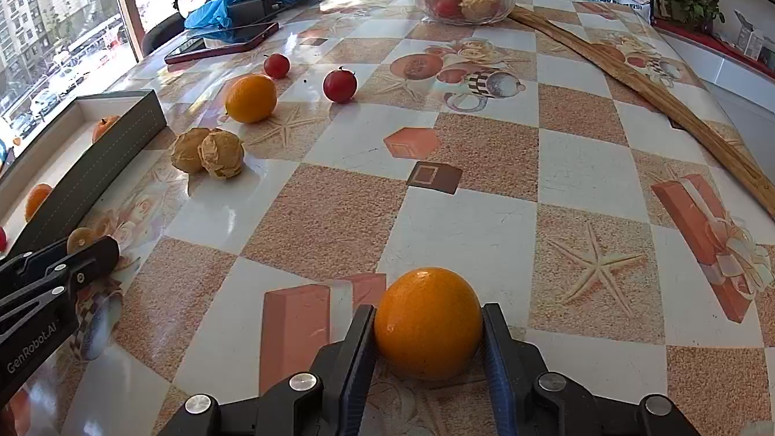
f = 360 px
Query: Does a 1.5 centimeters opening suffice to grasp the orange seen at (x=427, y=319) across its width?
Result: Nope.
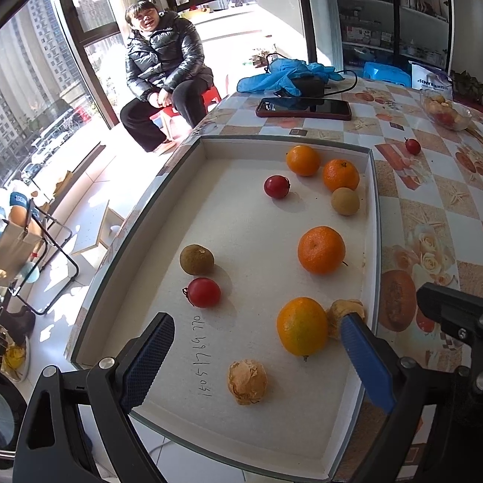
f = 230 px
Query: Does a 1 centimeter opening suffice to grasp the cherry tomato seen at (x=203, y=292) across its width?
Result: Nope.
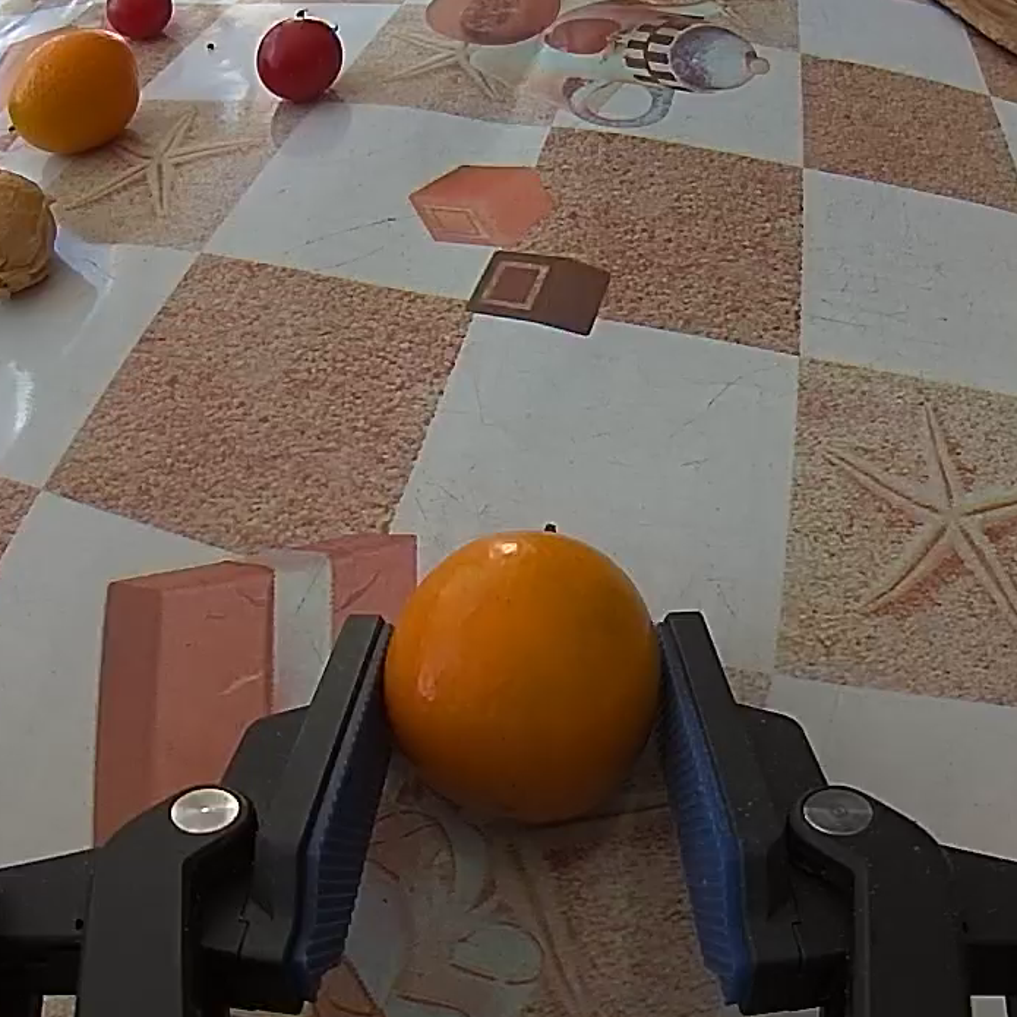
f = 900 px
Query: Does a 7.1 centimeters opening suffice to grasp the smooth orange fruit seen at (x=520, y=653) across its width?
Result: Yep.
